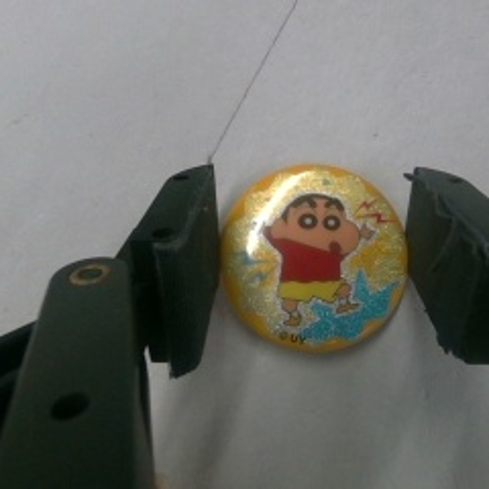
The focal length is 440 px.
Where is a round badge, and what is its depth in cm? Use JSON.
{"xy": [314, 239], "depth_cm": 9.3}
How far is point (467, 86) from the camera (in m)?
0.122
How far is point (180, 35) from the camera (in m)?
0.125
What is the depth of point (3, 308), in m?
0.105
